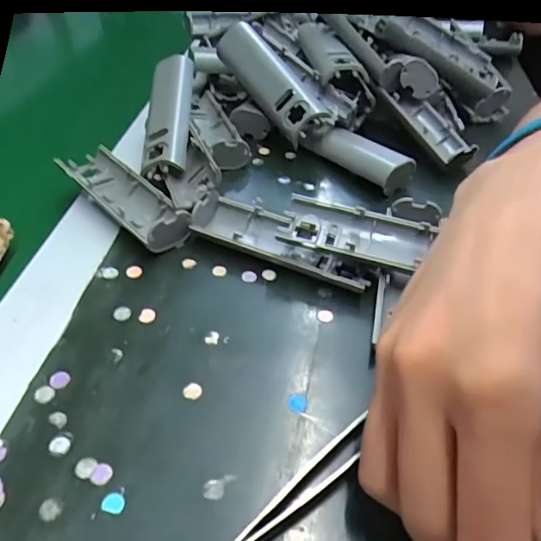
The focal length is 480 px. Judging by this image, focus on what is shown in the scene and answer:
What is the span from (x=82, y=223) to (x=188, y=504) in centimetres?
17.8

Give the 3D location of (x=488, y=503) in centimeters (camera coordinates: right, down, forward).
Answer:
(5.6, 5.9, 12.2)

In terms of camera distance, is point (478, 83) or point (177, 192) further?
point (478, 83)

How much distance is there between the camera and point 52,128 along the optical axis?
0.758m

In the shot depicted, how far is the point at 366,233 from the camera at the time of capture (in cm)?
26.3

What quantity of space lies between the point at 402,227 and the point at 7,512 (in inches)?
8.65

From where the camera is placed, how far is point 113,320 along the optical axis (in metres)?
0.239

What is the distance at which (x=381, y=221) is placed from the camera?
26.2 centimetres

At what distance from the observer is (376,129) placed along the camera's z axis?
387 millimetres

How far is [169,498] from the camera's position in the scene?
18.2cm

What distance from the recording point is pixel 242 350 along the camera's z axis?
0.230 metres

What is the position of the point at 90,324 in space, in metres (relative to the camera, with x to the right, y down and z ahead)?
(-0.089, 0.027, 0.236)

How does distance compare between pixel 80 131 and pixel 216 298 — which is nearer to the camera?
pixel 216 298

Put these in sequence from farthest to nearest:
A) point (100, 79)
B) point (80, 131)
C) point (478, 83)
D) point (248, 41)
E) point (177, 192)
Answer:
1. point (80, 131)
2. point (100, 79)
3. point (478, 83)
4. point (248, 41)
5. point (177, 192)

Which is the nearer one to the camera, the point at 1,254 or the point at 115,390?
the point at 115,390

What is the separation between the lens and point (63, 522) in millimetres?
174

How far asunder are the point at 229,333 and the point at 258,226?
0.078 m

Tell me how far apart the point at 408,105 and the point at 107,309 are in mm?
267

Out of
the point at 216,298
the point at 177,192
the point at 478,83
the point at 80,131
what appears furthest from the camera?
the point at 80,131

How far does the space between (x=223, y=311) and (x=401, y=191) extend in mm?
164

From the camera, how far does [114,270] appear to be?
262 millimetres

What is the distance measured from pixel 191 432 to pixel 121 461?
2.9 cm

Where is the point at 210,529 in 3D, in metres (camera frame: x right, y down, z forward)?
(-0.022, 0.094, 0.175)
